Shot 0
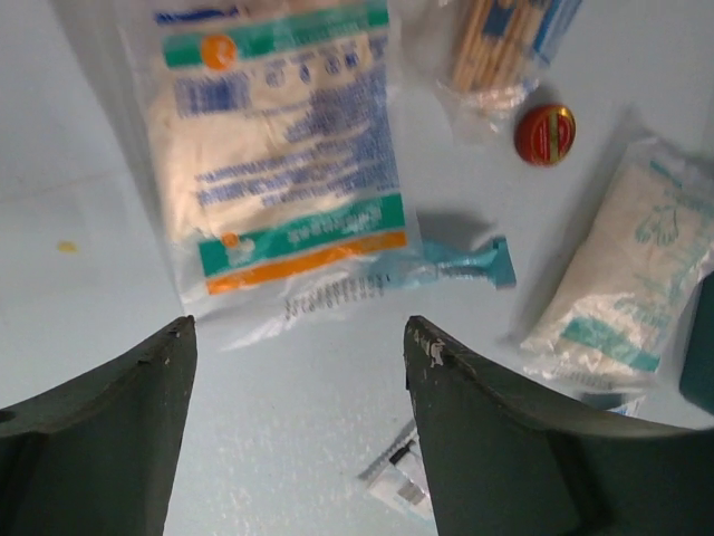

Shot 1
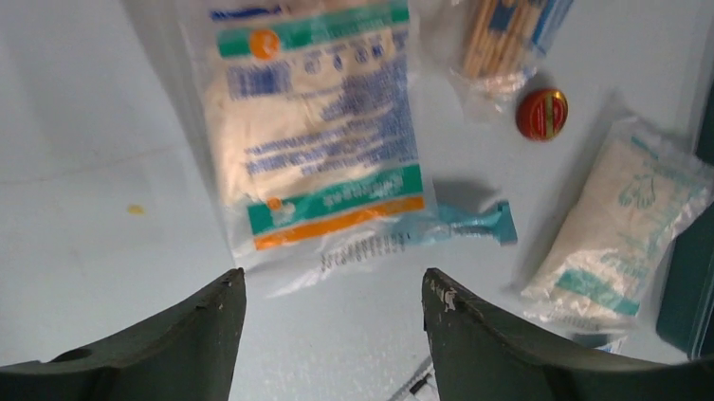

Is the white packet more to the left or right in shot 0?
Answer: Right
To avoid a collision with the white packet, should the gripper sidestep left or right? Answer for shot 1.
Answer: Left
